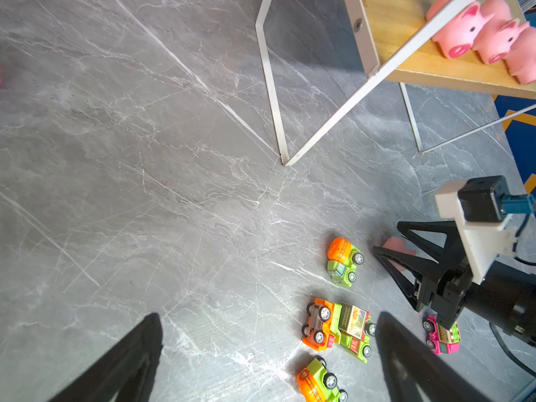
Operator: Suppose the picture is shown in a mirror. Does the small pink pig at [529, 57] then appear on the right?
(A) no (B) yes
Robot: A
Operator: Laying a cloth over one half of the frame, left or right, which half leaves the pink truck at [444, 339] uncovered?
(A) left (B) right
Robot: A
